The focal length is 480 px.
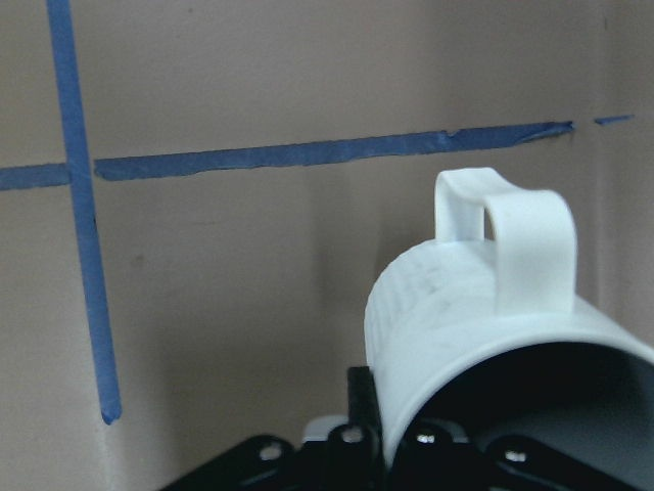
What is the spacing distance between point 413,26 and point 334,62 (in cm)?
4.0

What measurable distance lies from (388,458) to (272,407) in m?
0.137

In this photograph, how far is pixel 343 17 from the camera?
21.9cm

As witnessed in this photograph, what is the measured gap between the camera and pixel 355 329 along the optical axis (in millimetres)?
235

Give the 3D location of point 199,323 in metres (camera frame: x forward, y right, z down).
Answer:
(0.231, -0.066, 0.038)

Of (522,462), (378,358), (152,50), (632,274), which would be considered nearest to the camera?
(522,462)

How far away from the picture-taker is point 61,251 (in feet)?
0.738

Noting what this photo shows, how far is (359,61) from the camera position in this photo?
221 millimetres

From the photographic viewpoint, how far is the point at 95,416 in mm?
234

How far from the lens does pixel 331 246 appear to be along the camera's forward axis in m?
0.230

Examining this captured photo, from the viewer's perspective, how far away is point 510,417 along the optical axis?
181 mm

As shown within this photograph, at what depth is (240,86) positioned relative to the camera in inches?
8.67

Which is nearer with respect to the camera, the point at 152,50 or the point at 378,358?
the point at 378,358

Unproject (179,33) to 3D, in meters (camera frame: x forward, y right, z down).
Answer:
(0.216, -0.071, -0.096)

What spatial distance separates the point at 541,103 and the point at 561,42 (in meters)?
0.030

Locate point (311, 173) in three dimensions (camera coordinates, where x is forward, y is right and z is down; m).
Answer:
(0.226, -0.012, -0.034)

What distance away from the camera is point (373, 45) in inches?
8.70

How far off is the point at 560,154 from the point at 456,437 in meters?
0.170

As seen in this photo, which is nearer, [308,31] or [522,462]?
[522,462]

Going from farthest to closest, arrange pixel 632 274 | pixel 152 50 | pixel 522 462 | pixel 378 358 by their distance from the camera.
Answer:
pixel 632 274 → pixel 152 50 → pixel 378 358 → pixel 522 462

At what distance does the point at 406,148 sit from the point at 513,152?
0.171ft

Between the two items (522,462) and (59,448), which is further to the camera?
(59,448)

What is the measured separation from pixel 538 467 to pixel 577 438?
0.085 metres
